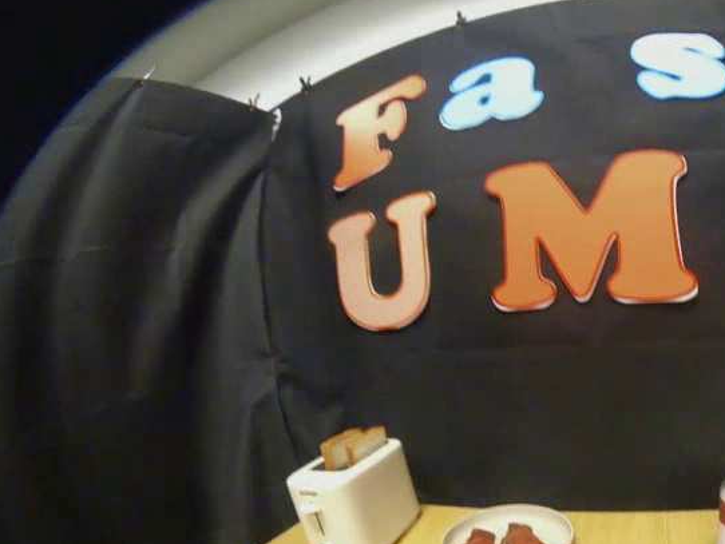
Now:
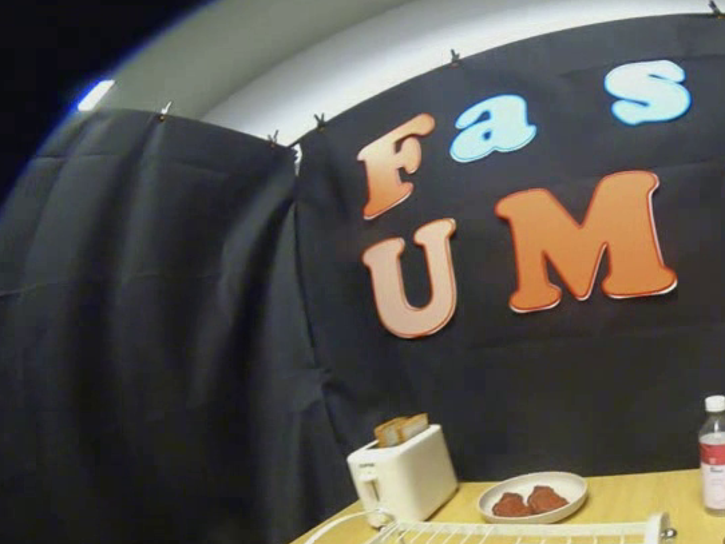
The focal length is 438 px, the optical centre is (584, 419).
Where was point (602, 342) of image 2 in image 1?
[601, 353]
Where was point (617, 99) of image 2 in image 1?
[643, 69]
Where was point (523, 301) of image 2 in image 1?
[510, 296]
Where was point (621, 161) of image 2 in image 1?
[642, 138]
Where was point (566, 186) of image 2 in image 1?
[573, 163]
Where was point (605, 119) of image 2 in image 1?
[627, 90]
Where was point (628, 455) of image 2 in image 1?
[618, 485]
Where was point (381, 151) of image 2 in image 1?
[363, 115]
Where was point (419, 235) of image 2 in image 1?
[392, 210]
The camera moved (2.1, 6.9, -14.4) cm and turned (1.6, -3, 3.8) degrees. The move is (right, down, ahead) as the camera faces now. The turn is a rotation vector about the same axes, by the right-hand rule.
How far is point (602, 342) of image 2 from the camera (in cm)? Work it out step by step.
In image 1: (601, 353)
Lens distortion: too large to triangulate
Estimated depth ≈ 87.3 cm
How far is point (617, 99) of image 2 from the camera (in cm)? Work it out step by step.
In image 1: (643, 69)
Lens distortion: too large to triangulate
Estimated depth ≈ 69.9 cm
